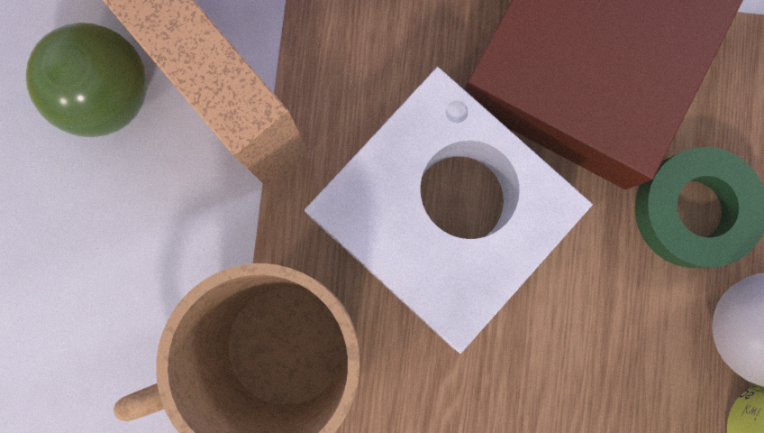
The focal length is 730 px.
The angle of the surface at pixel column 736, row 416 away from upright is 0 deg.
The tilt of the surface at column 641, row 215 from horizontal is 90 deg.
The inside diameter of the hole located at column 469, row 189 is 5cm.
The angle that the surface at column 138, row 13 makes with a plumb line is 90 deg.
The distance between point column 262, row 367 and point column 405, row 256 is 10cm.
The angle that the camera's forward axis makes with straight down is 6 deg.
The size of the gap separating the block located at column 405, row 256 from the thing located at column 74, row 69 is 10cm.
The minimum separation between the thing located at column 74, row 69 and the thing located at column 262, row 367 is 10cm.
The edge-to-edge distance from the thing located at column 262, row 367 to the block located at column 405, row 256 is 2cm.
